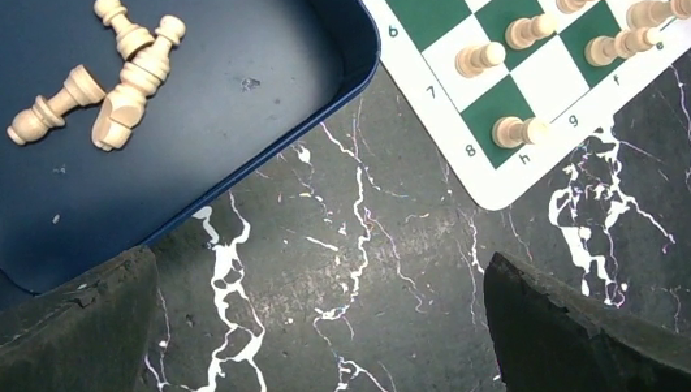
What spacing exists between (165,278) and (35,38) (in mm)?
120

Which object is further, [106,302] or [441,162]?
[441,162]

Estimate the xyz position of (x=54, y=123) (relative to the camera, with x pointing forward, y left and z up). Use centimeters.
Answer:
(23.2, 12.2, 3.1)

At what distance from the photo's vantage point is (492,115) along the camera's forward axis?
302 millimetres

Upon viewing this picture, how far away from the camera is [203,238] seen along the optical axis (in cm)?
26.5

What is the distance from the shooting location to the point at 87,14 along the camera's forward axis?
24.3 cm

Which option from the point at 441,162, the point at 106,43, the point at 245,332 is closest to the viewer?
the point at 106,43

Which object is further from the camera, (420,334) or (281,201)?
(420,334)

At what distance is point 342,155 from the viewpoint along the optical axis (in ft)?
0.922

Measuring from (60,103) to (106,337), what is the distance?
15.5 centimetres

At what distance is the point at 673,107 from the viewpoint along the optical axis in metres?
0.336

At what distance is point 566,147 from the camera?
31.6 cm

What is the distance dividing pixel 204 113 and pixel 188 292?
0.276 feet

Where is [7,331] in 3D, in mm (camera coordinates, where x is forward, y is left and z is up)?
(86, 53, -21)

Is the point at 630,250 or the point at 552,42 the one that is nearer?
the point at 552,42

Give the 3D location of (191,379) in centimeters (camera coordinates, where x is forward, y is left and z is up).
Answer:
(26.7, 7.4, -8.8)

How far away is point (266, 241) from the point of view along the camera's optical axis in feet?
0.896

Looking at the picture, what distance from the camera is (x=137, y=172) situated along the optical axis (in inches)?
9.94

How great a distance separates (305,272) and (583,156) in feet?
0.560

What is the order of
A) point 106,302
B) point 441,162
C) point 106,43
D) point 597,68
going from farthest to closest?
point 597,68
point 441,162
point 106,43
point 106,302

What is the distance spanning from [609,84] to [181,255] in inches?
9.89

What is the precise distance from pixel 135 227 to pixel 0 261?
0.191 ft

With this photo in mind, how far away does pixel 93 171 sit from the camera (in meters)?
0.247
